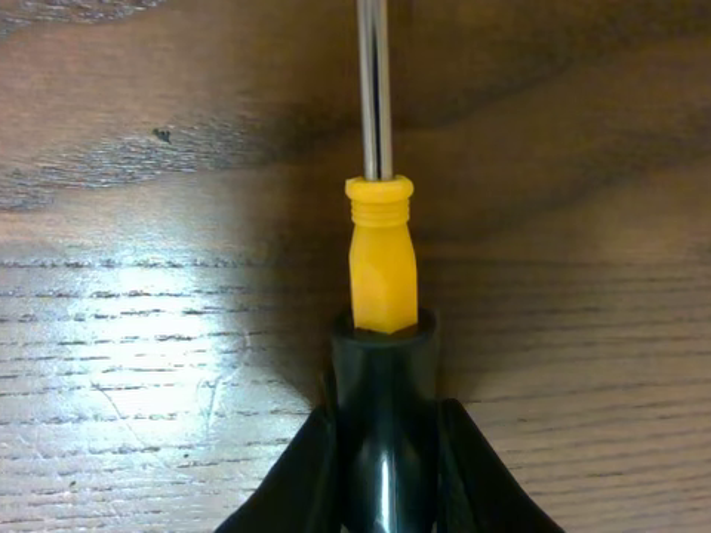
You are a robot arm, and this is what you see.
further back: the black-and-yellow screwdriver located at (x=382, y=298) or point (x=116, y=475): point (x=116, y=475)
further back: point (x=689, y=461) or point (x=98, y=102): point (x=689, y=461)
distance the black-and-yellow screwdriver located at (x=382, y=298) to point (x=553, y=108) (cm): 4.3
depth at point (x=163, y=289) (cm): 8.7
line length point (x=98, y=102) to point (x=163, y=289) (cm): 3.2
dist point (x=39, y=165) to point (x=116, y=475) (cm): 6.3
